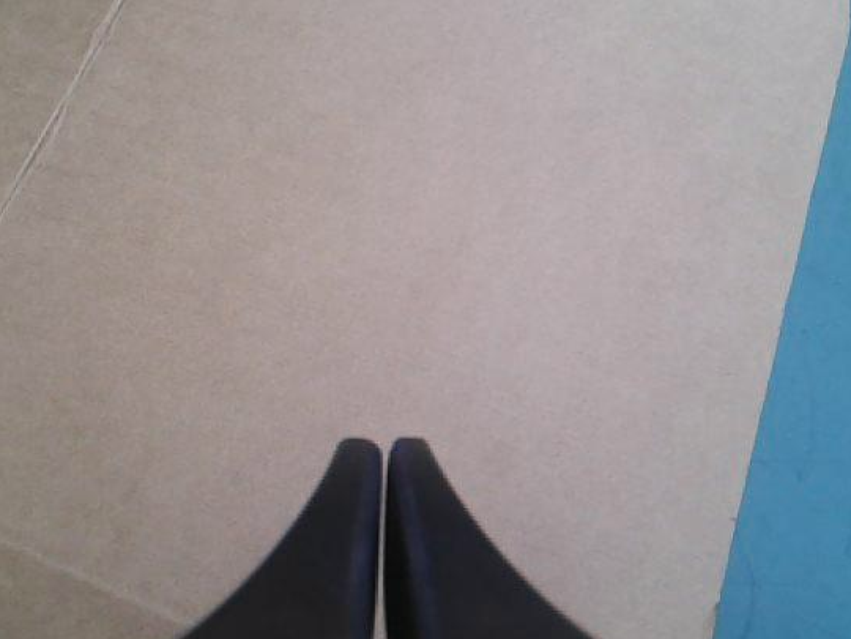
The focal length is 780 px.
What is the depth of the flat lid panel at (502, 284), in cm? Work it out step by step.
True size ~ 28.0 cm
Edges: (6, 216), (777, 323)
Size in the image = sqrt((777 - 6)**2 + (323 - 216)**2) = 778 px
Distance from the camera = focal length * true size / size in the image = 780 * 28.0 / 778 = 28.1 cm
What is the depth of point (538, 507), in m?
0.244
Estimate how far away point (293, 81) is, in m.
0.311
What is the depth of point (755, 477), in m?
0.241
